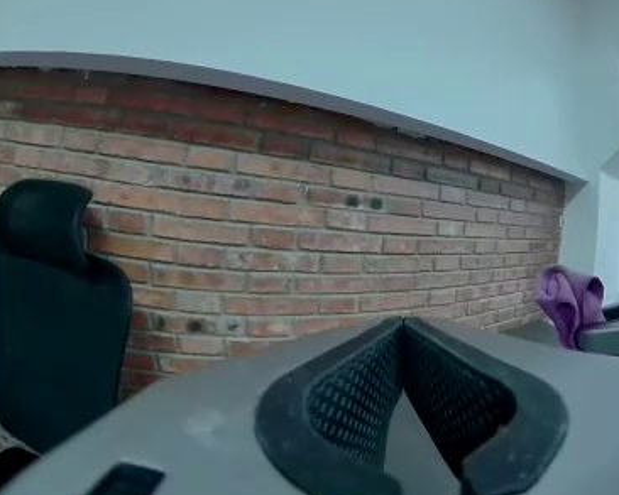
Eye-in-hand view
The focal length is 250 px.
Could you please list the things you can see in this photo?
I can see a black office chair, a brick wall with a pale wall above it, a light grey table, a purple cloth, a small dark object and the dark gripper fingers.
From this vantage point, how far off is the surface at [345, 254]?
701mm
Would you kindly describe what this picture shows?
The picture shows a gripper's dark, textured fingers over a pale tabletop, with a black chair on the left, a purple cloth on the right and a brick wall behind.
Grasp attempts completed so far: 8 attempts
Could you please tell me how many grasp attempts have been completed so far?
8 attempts
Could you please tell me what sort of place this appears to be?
A room with a brick wall
